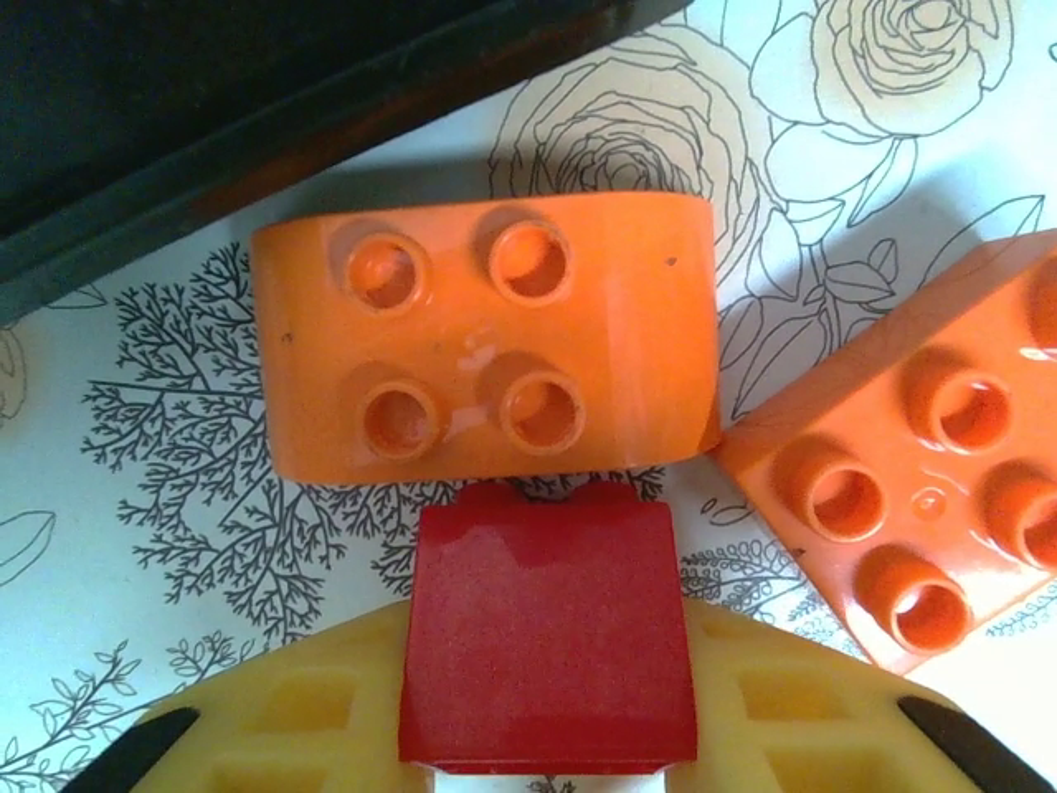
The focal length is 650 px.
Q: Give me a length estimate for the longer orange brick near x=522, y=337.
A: 57 mm
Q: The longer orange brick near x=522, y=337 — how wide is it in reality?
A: 30 mm
